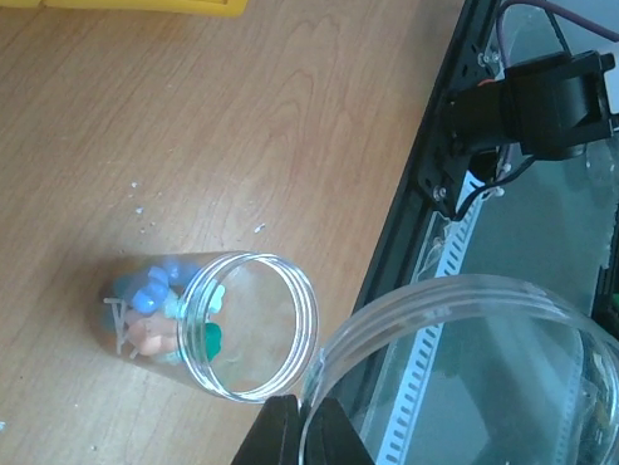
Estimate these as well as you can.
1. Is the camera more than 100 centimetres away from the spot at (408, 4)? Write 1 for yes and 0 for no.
0
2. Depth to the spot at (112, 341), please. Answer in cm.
27.7 centimetres.
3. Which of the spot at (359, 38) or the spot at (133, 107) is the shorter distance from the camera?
The spot at (133, 107).
